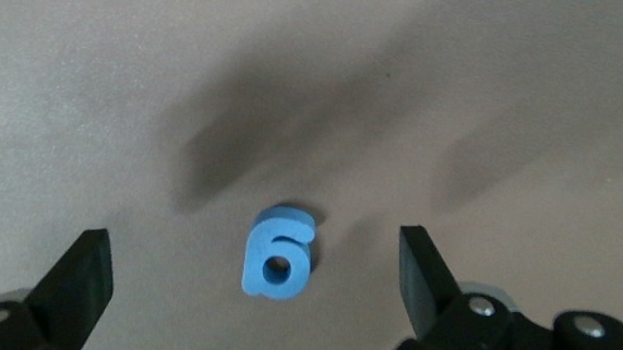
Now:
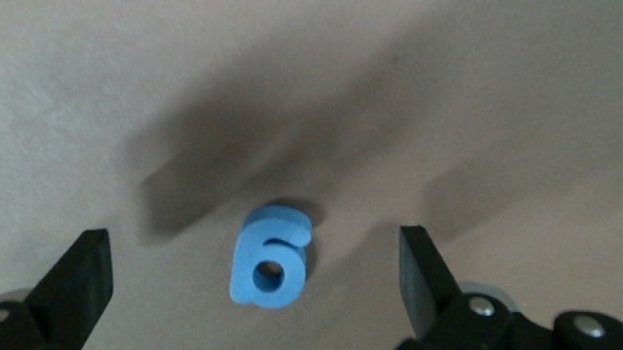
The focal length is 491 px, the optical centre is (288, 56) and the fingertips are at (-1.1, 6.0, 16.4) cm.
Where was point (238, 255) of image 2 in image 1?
[249, 251]
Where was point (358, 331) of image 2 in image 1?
[359, 320]
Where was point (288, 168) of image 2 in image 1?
[297, 166]
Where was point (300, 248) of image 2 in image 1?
[305, 244]
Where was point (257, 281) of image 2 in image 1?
[266, 274]
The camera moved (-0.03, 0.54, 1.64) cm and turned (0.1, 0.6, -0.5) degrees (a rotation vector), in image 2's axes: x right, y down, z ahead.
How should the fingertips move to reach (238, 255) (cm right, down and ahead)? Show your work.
Same point in image 1: (249, 251)
Lens distortion: small
Without the rotation = (249, 251) rotated by (-0.1, -0.6, 0.5) degrees = (242, 252)
Parallax in x = 242 - 238 = 4 px, too small to triangulate
Estimated depth ~ 15.4 cm
Right of the camera = (x - centre x) * depth / focal length = (238 - 288) * 15.4 / 491 = -1.6 cm
Down from the camera = (y - centre y) * depth / focal length = (255 - 56) * 15.4 / 491 = 6.2 cm
Offset = (right, down, depth) - fingertips = (-1.6, 6.2, 15.4) - (-1.1, 6.0, 16.4) = (-0.5, 0.2, -1.0) cm
Between the fingers? yes
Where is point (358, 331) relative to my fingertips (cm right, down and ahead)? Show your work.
Same point in image 1: (359, 320)
Lens distortion: small
Without the rotation = (359, 320) rotated by (-0.1, -0.6, 0.5) degrees = (352, 321)
Parallax in y = 321 - 331 = -10 px
Pixels from centre = 321 - 56 = 265 px
Depth = (focal length * move down - pixels from centre * move ahead) / parallax = (491 * 0.54 - 265 * 1.64) / (-10) = (265.14 - 434.6) / (-10) = -169.46 / (-10) = 16.9 cm
Right of the camera = (x - centre x) * depth / focal length = (358 - 288) * 16.9 / 491 = 2.4 cm
Down from the camera = (y - centre y) * depth / focal length = (331 - 56) * 16.9 / 491 = 9.5 cm
Offset = (right, down, depth) - fingertips = (2.4, 9.5, 16.9) - (-1.1, 6.0, 16.4) = (3.5, 3.5, 0.5) cm
Between the fingers? no
